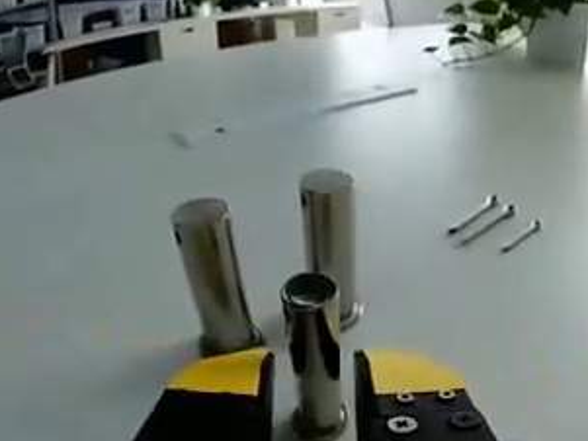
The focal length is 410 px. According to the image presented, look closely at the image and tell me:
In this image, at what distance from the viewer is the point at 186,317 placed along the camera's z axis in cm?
18.2

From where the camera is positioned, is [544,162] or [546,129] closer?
[544,162]

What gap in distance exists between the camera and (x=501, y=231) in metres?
0.219

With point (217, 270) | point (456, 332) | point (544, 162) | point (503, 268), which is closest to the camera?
point (217, 270)

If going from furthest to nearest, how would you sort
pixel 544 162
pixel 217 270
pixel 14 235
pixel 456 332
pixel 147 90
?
pixel 147 90 > pixel 544 162 > pixel 14 235 > pixel 456 332 > pixel 217 270

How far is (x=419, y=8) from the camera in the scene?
149.8 cm

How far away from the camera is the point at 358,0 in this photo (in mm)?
3709

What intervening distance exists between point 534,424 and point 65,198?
0.331 m

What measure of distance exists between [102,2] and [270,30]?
2305 millimetres

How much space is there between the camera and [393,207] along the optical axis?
252 millimetres

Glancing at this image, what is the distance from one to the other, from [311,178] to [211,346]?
77 mm

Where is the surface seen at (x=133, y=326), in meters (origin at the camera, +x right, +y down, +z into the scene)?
(-0.073, 0.050, 0.177)

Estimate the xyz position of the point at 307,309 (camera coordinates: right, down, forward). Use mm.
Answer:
(3, 21, 95)

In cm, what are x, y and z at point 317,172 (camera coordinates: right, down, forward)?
(0.9, -1.7, 15.1)

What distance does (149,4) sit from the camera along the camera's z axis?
4.312m

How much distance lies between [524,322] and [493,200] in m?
0.106

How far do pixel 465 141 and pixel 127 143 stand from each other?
0.324 m

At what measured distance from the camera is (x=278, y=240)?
0.232 meters

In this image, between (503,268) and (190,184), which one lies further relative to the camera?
(190,184)

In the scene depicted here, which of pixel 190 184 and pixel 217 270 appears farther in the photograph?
pixel 190 184

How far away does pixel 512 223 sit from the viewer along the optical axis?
0.225 m

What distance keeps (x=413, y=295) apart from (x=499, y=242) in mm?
67

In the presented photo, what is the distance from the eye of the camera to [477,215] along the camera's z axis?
234mm
